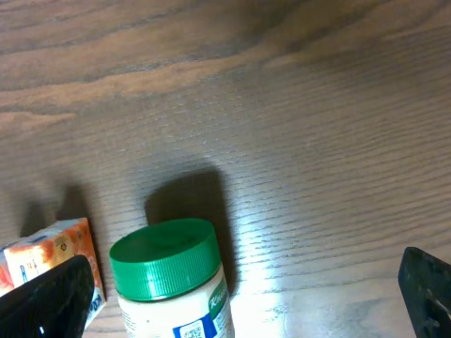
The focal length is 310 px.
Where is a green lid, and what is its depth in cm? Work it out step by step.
Location: (165, 261)
Endpoints: (113, 271), (217, 248)
Apparent size = sqrt((217 - 113)^2 + (271 - 248)^2) = 107 px
Physical size ≈ 5.9 cm
Distance = focal length * physical size / apparent size = 310 * 5.9 / 107 = 17.1 cm
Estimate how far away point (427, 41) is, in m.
0.190
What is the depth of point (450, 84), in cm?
19.3
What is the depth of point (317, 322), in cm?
23.1
